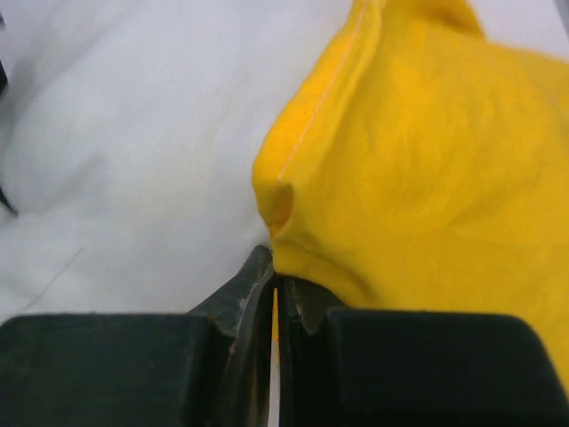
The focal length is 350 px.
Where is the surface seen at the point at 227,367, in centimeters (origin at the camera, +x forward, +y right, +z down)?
(4.7, -0.8, 2.1)

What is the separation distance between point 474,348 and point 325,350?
14 millimetres

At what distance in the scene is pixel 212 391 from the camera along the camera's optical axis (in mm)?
39

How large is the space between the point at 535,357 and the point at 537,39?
51.1 cm

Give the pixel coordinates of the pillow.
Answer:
(133, 151)

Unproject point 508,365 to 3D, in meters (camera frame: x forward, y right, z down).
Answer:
(0.030, 0.020, 0.014)

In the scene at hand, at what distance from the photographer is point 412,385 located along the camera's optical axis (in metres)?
0.03

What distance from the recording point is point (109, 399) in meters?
0.03

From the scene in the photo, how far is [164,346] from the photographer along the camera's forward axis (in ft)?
0.10

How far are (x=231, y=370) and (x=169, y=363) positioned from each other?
23 millimetres

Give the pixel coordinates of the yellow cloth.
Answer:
(427, 178)

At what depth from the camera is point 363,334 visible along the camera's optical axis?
0.105 ft

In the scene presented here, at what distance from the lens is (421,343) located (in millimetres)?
32

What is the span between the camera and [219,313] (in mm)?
77

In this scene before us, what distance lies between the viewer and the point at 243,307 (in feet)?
0.27
